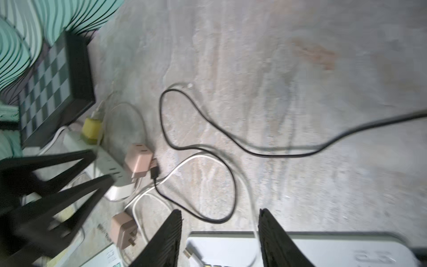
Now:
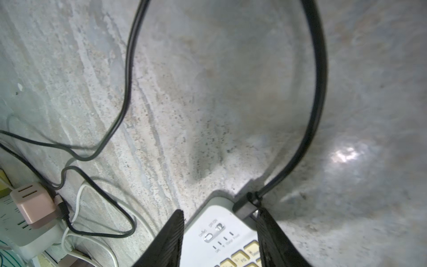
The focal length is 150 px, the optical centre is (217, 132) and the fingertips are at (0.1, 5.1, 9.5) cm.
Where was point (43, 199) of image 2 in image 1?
[149, 158]
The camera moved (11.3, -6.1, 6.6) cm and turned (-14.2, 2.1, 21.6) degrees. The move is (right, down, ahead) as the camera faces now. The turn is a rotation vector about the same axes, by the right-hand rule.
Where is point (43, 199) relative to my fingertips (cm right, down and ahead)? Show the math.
Match in image 1: (149, 158)
Lens distortion: small
Corrected for the turn = (149, 158) rotated by (14.2, -2.1, -21.6) degrees = (152, 145)
Parallax in x = 152 - 43 = 109 px
Pixels from centre = 152 - 217 = -65 px
Depth = (focal length * move right - pixels from centre * move ahead) / parallax = (150 * 11.3 - (-65) * 6.6) / 109 = (1695 - (-429)) / 109 = 2124 / 109 = 19.5 cm
Right of the camera ≈ -22.6 cm
Down from the camera ≈ 8.2 cm
From the fingertips = (right, down, depth) - fingertips = (-22.6, 8.2, 19.5) - (0.1, 5.1, 9.5) = (-22.7, 3.1, 10.0) cm
Is that point where the fingertips would close? no
